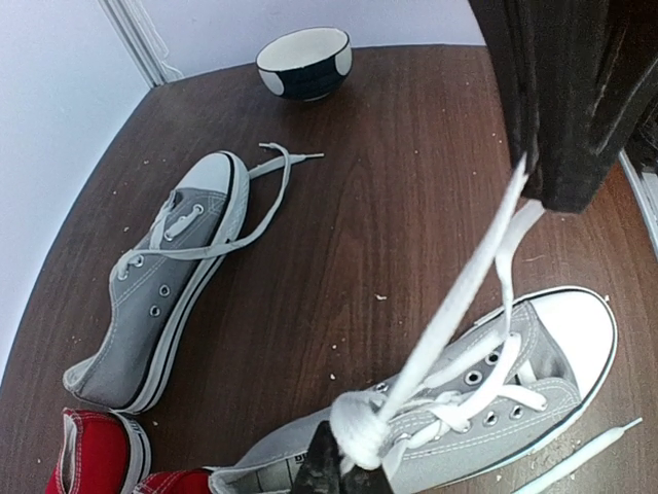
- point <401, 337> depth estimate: 0.233 m.
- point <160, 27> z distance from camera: 0.496 m.
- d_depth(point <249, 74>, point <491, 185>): 0.189 m.
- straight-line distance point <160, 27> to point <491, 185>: 0.637 m.
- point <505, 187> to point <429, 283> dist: 0.118 m.
